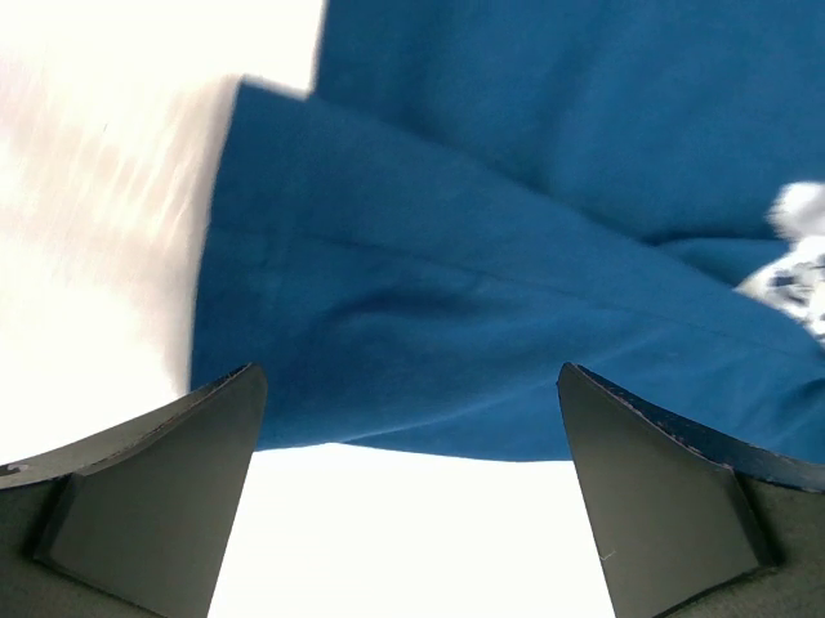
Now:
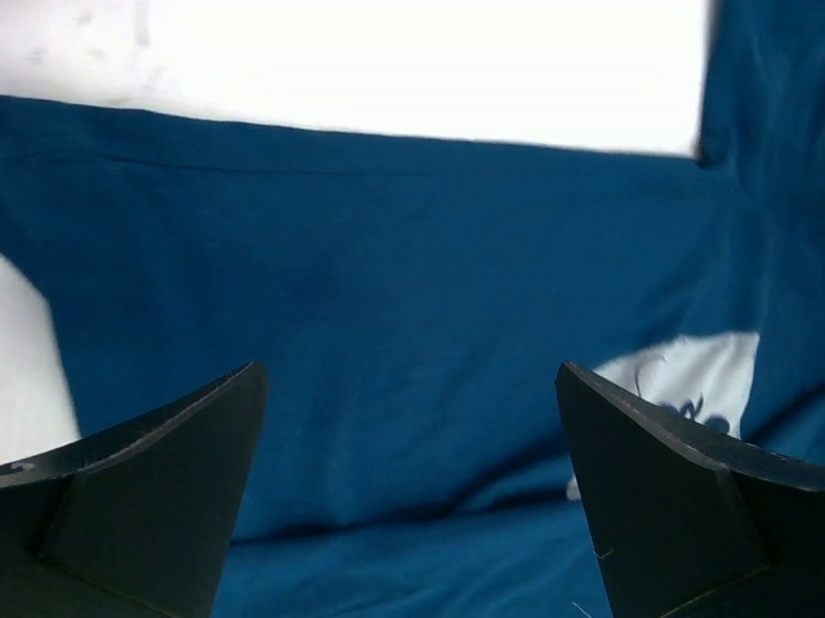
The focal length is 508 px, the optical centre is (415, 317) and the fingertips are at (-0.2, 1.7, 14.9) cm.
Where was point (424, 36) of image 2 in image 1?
out of view
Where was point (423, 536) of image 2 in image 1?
[629, 248]
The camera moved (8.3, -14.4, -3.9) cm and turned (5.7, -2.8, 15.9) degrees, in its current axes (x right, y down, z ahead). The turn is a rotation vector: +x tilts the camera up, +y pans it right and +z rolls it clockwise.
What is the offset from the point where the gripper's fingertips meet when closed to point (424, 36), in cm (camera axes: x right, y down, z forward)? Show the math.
Same point in image 1: out of view, so can't triangulate
Estimated depth: about 24.8 cm
Right of the camera: about 0.4 cm
Down from the camera: about -13.9 cm
From the fingertips = (right, down, depth) - fingertips = (0.4, -13.9, 24.8) - (-0.2, 1.7, 14.9) = (0.6, -15.6, 9.9) cm
Would closing now pinch that exact spot? no
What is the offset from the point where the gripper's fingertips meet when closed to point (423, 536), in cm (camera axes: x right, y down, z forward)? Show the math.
Same point in image 1: (629, 248)
Lens distortion: small
Without the rotation = (629, 248) rotated by (-5.7, 2.8, -15.9) degrees = (635, 238)
Parallax in y = 238 - 536 = -298 px
Pixels from centre = 238 - 317 = -79 px
Depth = (focal length * move down - pixels from centre * move ahead) / parallax = (508 * (-14.4) - (-79) * (-3.9)) / (-298) = (-7315.2 - 308.1) / (-298) = -7623.3 / (-298) = 25.6 cm
Right of the camera = (x - centre x) * depth / focal length = (423 - 415) * 25.6 / 508 = 0.4 cm
Down from the camera = (y - centre y) * depth / focal length = (536 - 317) * 25.6 / 508 = 11.0 cm
From the fingertips = (right, down, depth) - fingertips = (0.4, 11.0, 25.6) - (-0.2, 1.7, 14.9) = (0.6, 9.3, 10.7) cm
Would closing now pinch that exact spot? no
